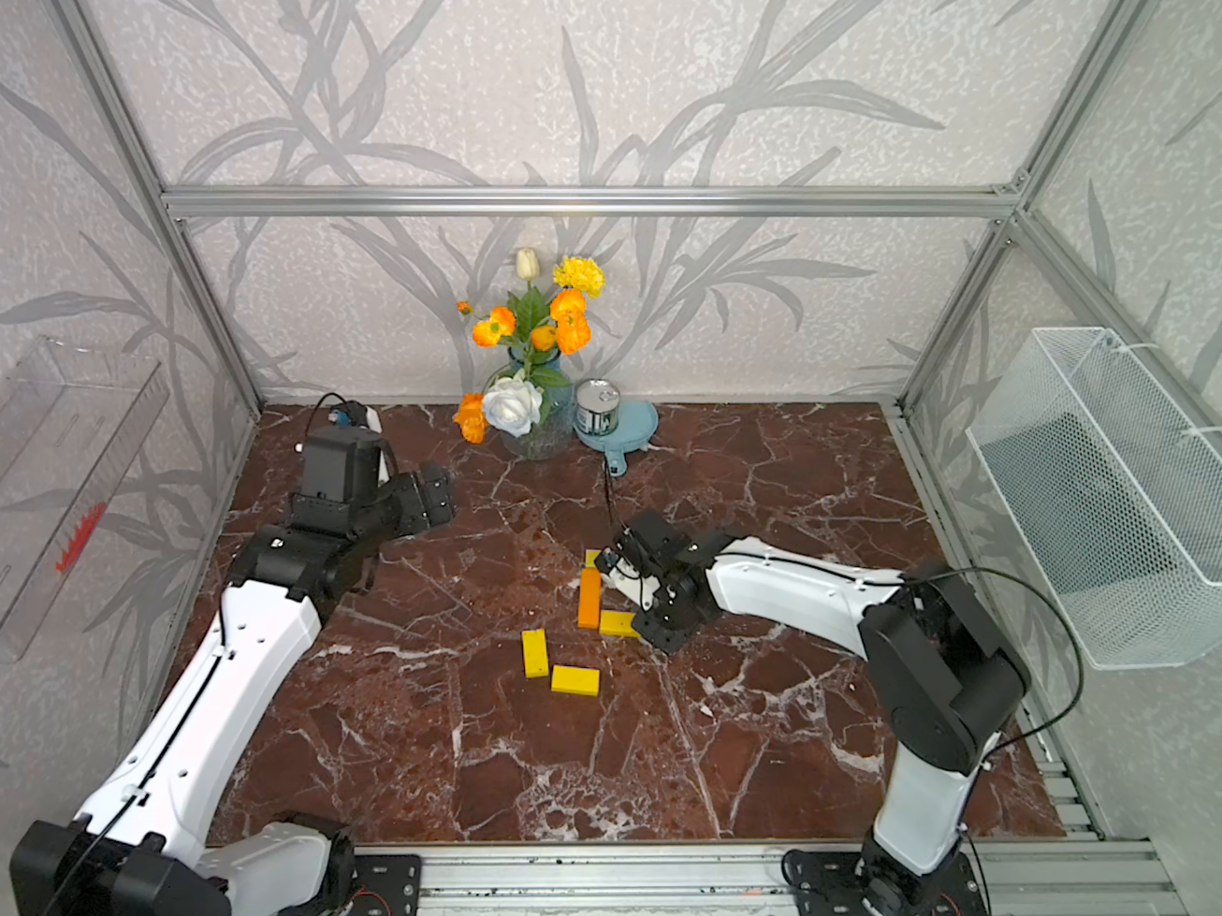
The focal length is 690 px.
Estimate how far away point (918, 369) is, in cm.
120.5
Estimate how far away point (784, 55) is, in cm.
84.5
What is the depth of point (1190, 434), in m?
0.692
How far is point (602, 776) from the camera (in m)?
0.830
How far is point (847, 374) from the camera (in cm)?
124.3
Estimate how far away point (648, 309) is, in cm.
113.6
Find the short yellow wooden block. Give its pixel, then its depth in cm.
(566, 678), 90.3 cm
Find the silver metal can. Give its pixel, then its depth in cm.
(597, 397), 116.3 cm
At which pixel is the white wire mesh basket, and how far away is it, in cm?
(1185, 574), 59.8 cm
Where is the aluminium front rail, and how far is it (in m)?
(1107, 892), 0.764 m
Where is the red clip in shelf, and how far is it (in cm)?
(82, 534), 66.9 cm
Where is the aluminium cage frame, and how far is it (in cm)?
(189, 203), 95.1 cm
